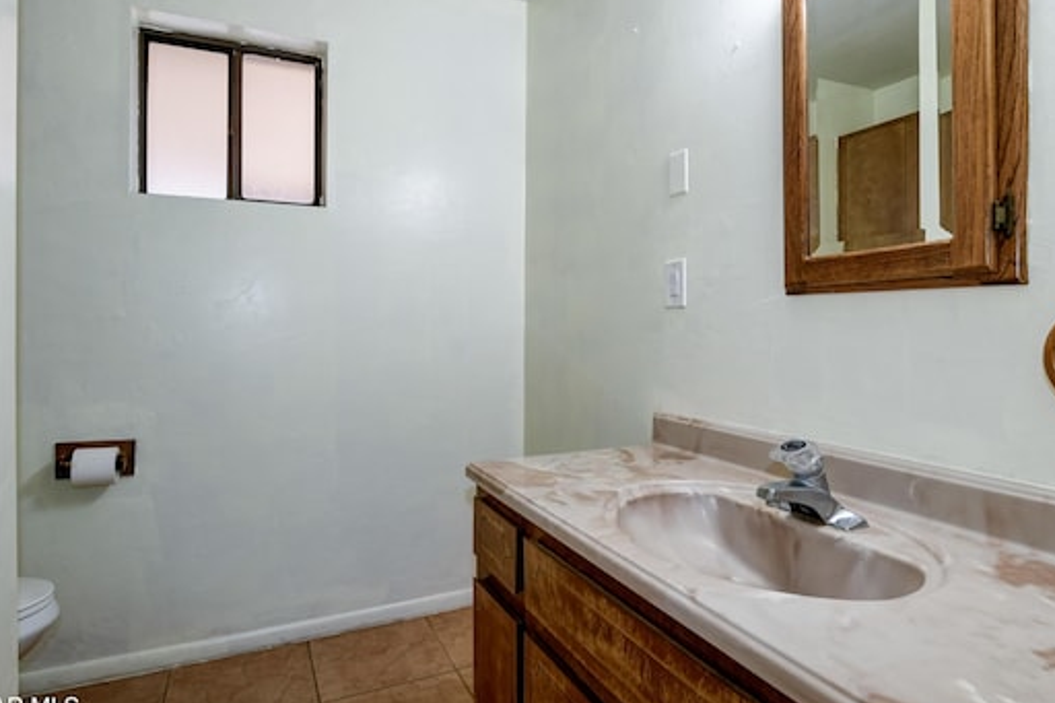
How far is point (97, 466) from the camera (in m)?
1.86
